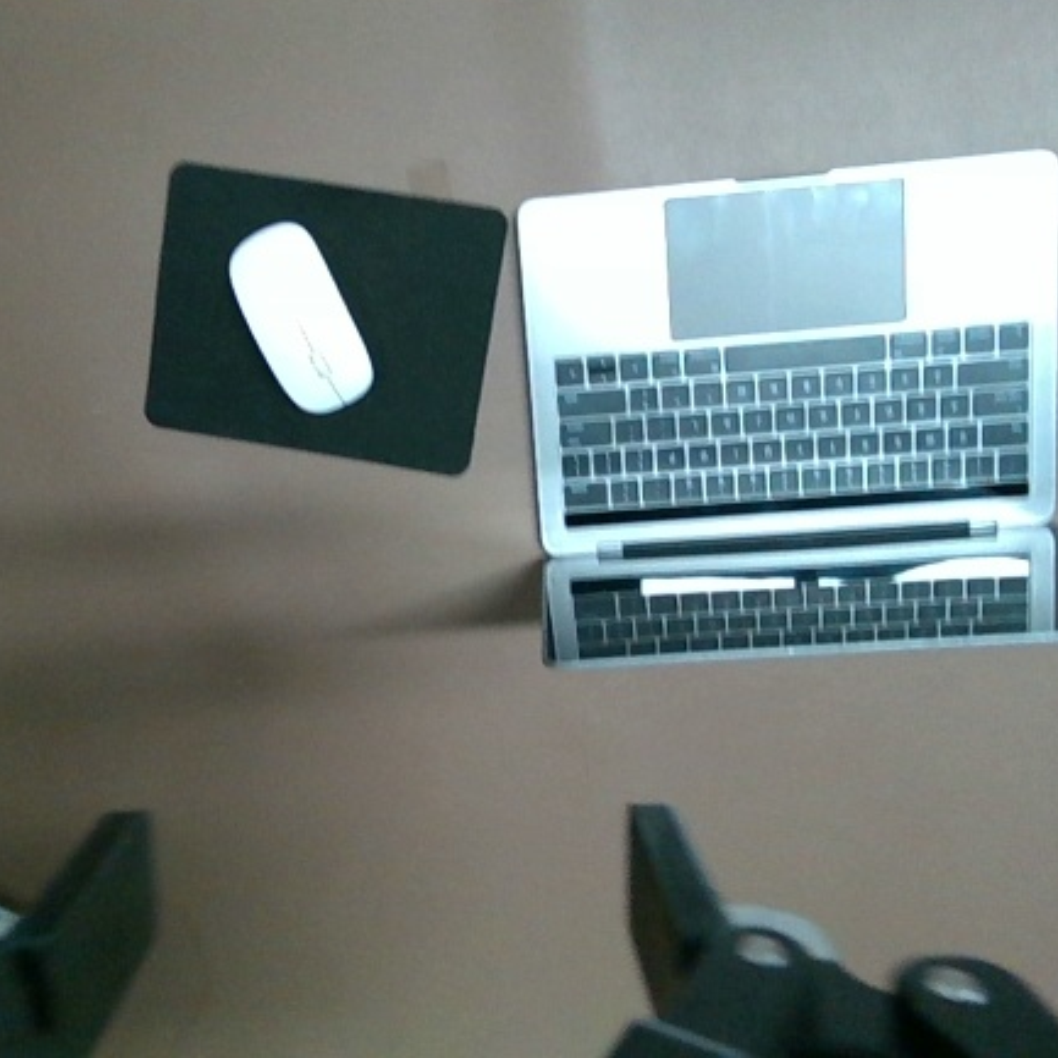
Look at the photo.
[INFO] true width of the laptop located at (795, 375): 0.298 meters
